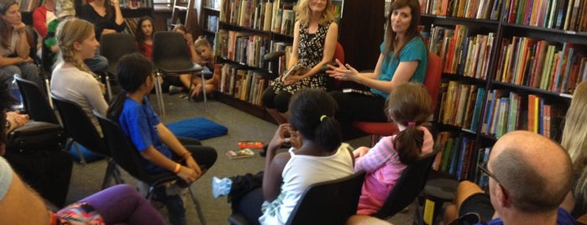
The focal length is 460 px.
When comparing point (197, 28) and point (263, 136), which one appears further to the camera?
point (197, 28)

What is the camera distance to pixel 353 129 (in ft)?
13.4

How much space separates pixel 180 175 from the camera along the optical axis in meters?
2.13

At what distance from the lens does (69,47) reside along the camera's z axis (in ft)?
8.57

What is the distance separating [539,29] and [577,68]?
36 cm

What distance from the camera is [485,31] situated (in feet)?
10.2

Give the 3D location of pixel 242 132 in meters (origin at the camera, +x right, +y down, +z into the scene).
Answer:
(-0.45, 0.17, 4.11)

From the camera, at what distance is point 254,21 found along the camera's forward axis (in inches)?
179

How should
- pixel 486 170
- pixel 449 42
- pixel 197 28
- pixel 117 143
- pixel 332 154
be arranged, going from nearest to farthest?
1. pixel 486 170
2. pixel 332 154
3. pixel 117 143
4. pixel 449 42
5. pixel 197 28

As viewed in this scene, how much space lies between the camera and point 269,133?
412cm

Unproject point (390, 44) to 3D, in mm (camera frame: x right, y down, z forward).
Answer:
(612, -430, 2908)

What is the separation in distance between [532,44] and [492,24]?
33 centimetres

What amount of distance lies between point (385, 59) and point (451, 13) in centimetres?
60

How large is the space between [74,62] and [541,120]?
9.02 ft

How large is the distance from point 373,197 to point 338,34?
1954 mm

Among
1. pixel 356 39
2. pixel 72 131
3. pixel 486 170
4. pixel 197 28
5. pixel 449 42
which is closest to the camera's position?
pixel 486 170

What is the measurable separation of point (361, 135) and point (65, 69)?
2.54 m

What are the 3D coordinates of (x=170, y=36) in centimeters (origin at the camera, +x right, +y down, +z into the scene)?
(-124, -77, 470)

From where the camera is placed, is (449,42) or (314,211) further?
(449,42)

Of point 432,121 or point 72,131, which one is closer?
point 72,131

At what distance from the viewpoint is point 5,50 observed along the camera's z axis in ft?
12.9

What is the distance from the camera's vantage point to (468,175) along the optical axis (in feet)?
10.5

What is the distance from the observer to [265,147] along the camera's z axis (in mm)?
3635
